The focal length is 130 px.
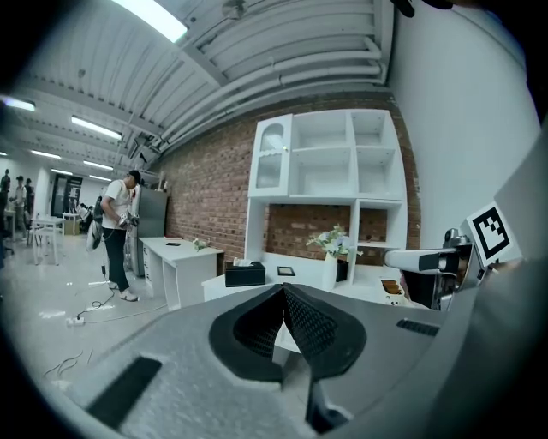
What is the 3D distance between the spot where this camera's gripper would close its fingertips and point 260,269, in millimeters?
561

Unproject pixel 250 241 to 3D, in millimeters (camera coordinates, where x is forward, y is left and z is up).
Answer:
(920, 192, -159)

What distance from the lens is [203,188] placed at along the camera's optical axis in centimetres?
156.2

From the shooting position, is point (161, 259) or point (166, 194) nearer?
point (161, 259)

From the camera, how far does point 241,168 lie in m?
1.333

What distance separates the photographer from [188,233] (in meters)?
1.629

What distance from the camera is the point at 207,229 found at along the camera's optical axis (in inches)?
57.92

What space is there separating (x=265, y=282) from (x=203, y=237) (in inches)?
47.69

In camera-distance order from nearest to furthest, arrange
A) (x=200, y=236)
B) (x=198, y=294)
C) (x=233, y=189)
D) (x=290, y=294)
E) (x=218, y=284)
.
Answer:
(x=290, y=294) < (x=218, y=284) < (x=198, y=294) < (x=233, y=189) < (x=200, y=236)

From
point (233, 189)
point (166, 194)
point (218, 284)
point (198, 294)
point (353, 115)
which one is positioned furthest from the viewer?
point (166, 194)

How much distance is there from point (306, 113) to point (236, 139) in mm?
970

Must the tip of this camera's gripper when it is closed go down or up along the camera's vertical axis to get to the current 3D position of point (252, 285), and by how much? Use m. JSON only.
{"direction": "down", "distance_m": 0.278}

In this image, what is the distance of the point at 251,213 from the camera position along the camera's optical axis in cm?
91.3

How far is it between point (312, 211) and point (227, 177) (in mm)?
1030

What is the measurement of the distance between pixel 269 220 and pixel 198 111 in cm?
183.0

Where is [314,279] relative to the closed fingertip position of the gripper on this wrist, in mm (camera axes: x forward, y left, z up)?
(631, -225, -315)

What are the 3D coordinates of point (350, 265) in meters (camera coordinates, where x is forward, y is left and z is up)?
(0.676, -0.431, -0.269)

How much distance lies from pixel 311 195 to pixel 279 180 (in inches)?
8.81

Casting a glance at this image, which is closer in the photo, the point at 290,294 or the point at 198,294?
the point at 290,294

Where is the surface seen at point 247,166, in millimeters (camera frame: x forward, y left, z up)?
(1303, 319, 563)

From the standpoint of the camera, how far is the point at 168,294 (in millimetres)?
966

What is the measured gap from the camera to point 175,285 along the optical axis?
3.285ft

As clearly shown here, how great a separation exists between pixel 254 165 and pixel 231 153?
30.16 inches

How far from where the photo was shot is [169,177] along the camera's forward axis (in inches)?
81.14

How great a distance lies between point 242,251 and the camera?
4.126 ft

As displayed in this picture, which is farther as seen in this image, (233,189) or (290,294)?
(233,189)

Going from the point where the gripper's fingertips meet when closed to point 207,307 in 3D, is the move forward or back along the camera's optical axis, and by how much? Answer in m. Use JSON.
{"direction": "back", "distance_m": 0.043}
